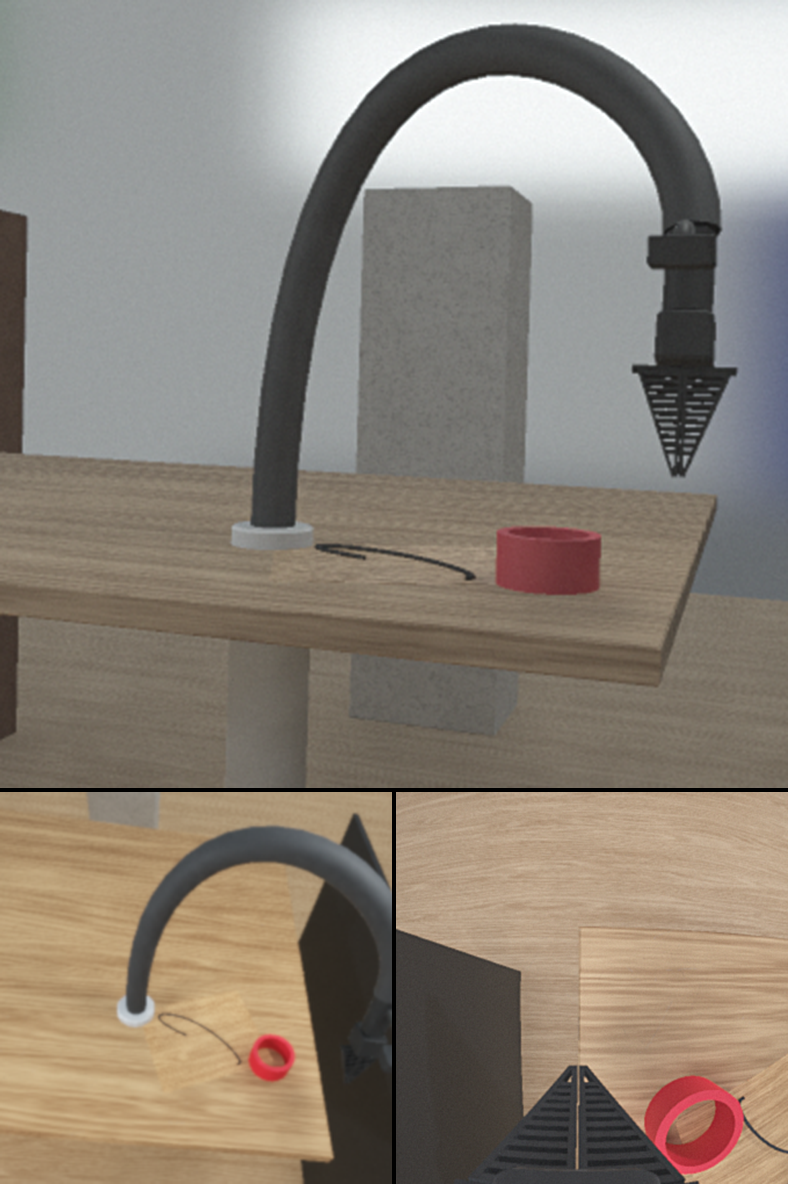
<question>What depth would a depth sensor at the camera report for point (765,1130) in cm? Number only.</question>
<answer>28.9</answer>
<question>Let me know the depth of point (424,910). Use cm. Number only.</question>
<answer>107.0</answer>
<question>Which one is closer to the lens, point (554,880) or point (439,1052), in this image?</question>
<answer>point (439,1052)</answer>
